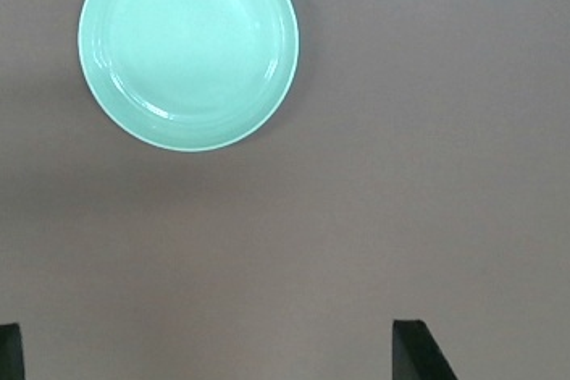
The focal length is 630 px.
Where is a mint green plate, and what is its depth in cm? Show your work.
Location: (189, 33)
Endpoints: (79, 41), (297, 41)
Span in pixels = 297 - 79 = 218 px
True span ≈ 19.7 cm
Distance from the camera = focal length * true span / span in pixels = 630 * 19.7 / 218 = 56.9 cm
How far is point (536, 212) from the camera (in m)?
0.611
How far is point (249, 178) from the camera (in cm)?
61.1
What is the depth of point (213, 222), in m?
0.620
